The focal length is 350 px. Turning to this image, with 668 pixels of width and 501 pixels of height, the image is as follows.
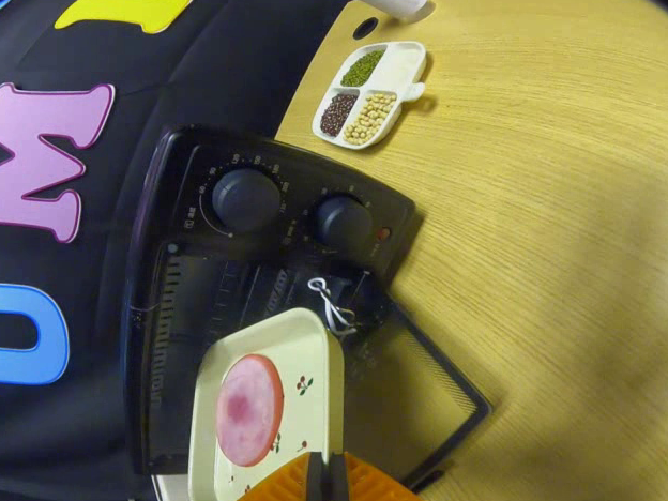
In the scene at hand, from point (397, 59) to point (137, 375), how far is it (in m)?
0.41

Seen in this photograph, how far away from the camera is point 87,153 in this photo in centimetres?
53.9

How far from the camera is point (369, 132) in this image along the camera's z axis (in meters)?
0.34

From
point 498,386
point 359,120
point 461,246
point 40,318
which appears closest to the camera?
point 498,386

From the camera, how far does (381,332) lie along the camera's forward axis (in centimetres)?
26.4

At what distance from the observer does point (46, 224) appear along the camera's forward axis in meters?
0.53

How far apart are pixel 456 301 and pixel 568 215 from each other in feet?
0.35

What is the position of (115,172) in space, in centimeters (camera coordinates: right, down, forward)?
(-42.0, -19.8, 58.2)

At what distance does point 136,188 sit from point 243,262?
54.8cm

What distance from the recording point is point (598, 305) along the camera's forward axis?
6.01 inches

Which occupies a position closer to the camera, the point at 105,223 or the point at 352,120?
the point at 352,120

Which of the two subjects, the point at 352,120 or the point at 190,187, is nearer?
the point at 190,187

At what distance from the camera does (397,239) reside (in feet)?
0.86

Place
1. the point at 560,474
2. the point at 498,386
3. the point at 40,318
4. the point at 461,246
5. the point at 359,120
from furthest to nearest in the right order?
the point at 40,318 > the point at 359,120 > the point at 461,246 > the point at 498,386 > the point at 560,474

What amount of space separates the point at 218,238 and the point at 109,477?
113.4 centimetres

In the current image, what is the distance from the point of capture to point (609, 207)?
0.16 meters

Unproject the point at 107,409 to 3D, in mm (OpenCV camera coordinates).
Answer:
(-592, 438, 678)

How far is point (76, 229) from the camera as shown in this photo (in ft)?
1.87

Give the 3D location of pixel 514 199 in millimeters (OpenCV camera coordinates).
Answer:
(121, -45, 216)

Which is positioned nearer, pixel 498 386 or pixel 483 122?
pixel 498 386

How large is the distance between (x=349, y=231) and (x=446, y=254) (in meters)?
0.08

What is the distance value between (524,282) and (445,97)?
20.6 cm

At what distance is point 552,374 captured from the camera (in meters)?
0.16
